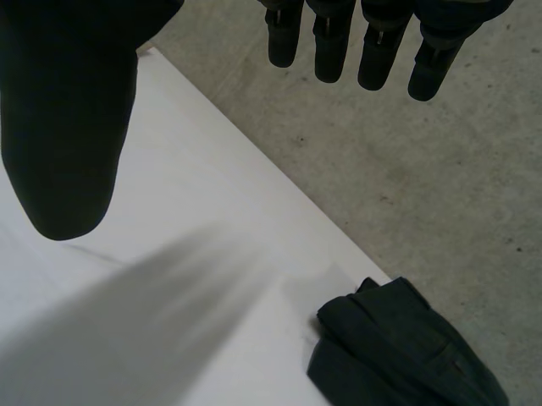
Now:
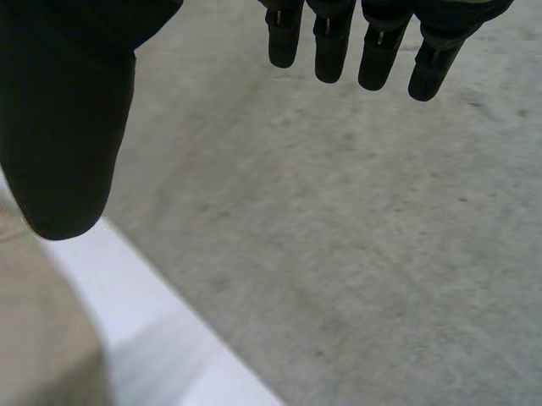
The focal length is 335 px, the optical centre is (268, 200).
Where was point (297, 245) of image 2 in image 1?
[369, 104]
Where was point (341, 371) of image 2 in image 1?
[402, 212]
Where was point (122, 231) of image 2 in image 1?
[213, 101]
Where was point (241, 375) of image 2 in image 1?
[318, 213]
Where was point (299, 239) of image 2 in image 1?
[370, 98]
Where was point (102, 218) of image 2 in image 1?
[196, 90]
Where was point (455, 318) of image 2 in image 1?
[511, 163]
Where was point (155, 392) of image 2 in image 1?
[261, 198]
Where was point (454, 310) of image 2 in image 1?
[511, 157]
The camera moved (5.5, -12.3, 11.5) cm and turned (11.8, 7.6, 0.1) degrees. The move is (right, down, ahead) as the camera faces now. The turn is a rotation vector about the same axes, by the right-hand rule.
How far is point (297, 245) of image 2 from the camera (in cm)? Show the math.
Match in image 1: (369, 104)
Lens distortion: small
With the camera's turn undone = (369, 104) rotated by (-11.8, -7.6, -0.1) degrees = (319, 177)
Shift in y = 177 - 245 = -68 px
Pixels from centre = 177 - 200 = -23 px
Depth = (focal length × move down - pixels from centre × move ahead) / shift = (335 × (-12.3) - (-23) × 11.5) / (-68) = (-4120.5 - (-264.5)) / (-68) = -3856 / (-68) = 56.7 cm
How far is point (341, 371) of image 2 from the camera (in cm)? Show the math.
Match in image 1: (402, 212)
Lens distortion: small
With the camera's turn undone = (402, 212) rotated by (-11.8, -7.6, -0.1) degrees = (356, 280)
Shift in y = 280 - 371 = -91 px
Pixels from centre = 280 - 200 = 80 px
Depth = (focal length × move down - pixels from centre × move ahead) / shift = (335 × (-12.3) - 80 × 11.5) / (-91) = (-4120.5 - 920) / (-91) = -5040.5 / (-91) = 55.4 cm
